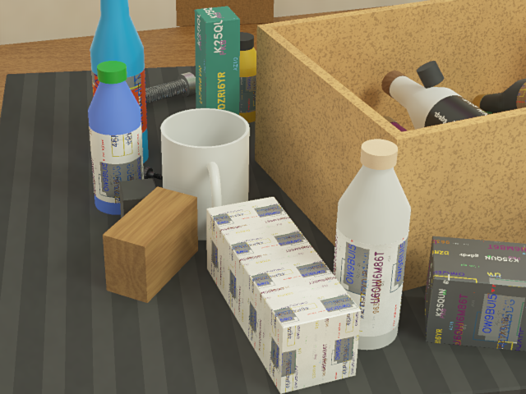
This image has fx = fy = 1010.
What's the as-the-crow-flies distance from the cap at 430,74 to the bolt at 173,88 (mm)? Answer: My estimate is 379 mm.
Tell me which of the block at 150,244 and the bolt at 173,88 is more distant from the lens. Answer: I'd go with the bolt.
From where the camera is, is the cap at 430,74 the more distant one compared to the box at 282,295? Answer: yes
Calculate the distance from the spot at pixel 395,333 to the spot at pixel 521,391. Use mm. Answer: Roughly 120 mm.
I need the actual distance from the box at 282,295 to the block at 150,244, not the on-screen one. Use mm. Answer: They're about 151 mm apart.
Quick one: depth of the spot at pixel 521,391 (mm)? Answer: Depth: 863 mm.
